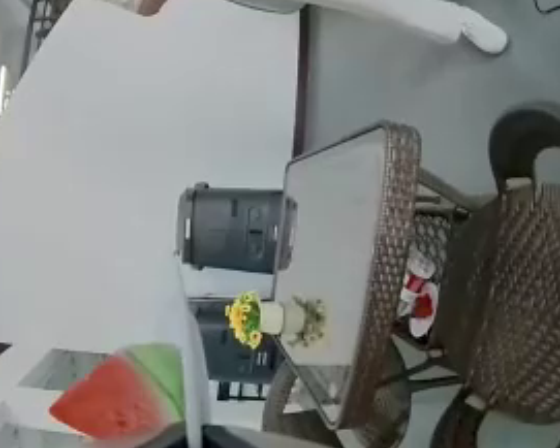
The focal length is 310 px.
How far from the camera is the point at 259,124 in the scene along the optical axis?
8.917 ft

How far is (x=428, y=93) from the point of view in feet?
4.639

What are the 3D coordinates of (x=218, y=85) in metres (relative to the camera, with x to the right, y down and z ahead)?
(-0.497, -1.220, 2.624)

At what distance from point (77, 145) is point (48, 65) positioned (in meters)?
0.869

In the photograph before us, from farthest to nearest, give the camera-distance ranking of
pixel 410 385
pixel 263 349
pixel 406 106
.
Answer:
pixel 263 349, pixel 406 106, pixel 410 385

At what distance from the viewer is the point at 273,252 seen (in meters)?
2.038

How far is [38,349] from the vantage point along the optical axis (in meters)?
2.184

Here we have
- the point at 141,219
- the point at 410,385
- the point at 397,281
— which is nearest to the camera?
the point at 397,281

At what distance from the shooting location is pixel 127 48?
7.915 ft

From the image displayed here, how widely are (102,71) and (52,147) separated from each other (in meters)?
0.812

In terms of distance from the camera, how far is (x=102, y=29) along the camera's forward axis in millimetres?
2352

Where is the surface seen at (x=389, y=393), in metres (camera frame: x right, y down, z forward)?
(0.311, 0.438, 0.771)

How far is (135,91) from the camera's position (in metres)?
2.434

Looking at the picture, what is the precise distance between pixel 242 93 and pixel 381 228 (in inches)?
96.55

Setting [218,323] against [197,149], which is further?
[197,149]

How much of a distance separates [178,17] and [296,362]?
9.818 ft

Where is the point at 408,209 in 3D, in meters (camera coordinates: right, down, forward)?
(0.231, -0.029, 0.572)

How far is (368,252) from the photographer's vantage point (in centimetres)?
59.1

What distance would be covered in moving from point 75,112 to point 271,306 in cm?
249.4

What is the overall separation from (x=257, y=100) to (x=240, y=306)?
221.3cm

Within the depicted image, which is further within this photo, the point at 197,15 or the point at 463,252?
the point at 197,15

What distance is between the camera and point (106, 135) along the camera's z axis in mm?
2370
